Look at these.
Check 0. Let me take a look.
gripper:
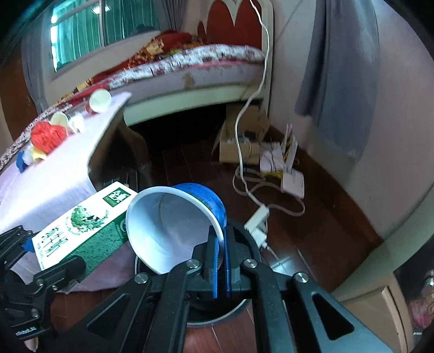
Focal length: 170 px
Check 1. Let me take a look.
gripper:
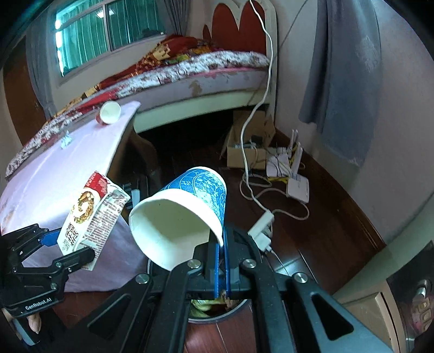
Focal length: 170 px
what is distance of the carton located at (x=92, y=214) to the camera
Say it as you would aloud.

thirteen centimetres

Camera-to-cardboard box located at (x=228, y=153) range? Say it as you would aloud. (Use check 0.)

eighty centimetres

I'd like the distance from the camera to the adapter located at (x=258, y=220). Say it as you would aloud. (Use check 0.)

fifty-three centimetres

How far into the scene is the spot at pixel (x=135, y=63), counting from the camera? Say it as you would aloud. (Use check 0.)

one hundred six centimetres

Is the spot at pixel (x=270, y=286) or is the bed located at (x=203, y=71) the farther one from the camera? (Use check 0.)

the bed located at (x=203, y=71)

